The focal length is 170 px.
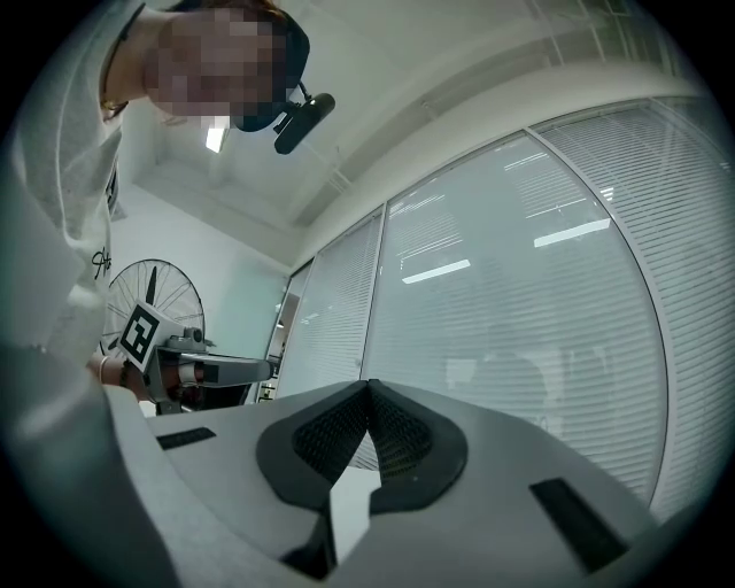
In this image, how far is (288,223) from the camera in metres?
2.755

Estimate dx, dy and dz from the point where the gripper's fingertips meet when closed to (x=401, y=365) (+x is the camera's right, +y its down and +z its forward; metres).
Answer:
(0.137, 0.239, 0.561)

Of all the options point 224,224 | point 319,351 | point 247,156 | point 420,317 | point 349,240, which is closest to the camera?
point 420,317

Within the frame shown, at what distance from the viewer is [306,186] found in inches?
84.70

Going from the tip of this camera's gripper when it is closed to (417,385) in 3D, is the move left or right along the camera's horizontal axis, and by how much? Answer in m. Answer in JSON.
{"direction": "right", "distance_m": 0.185}

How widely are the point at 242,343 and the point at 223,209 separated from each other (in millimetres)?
2043

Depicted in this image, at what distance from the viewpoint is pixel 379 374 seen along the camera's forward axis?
2.367 feet

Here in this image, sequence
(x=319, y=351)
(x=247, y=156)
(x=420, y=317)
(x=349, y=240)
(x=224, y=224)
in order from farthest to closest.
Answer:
(x=224, y=224), (x=247, y=156), (x=349, y=240), (x=319, y=351), (x=420, y=317)

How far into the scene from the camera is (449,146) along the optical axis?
97.0 centimetres

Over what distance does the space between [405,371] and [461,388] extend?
0.736 feet

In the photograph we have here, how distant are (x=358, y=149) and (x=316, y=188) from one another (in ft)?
2.613

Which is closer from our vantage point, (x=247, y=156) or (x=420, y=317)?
(x=420, y=317)

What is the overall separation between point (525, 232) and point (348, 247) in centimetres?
122.4

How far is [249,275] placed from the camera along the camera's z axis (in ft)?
7.056

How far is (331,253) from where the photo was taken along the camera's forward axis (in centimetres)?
166.4

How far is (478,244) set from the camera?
61.4 cm

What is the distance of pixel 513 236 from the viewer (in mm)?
511

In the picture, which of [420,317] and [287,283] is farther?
[287,283]

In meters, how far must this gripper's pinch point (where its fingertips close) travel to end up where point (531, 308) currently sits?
0.574

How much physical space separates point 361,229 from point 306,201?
5.003 feet

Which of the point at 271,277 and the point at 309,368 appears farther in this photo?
the point at 271,277

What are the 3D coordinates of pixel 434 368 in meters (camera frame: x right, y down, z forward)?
(0.231, 0.262, 0.565)

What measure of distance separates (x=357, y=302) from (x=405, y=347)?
1.448ft

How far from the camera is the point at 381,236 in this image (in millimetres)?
1130

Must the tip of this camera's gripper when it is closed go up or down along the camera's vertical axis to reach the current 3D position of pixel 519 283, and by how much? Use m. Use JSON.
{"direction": "up", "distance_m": 0.088}

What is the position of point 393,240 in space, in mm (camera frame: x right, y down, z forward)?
(147, -328, 1032)

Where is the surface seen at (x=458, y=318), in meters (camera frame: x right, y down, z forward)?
(0.317, 0.088, 0.572)
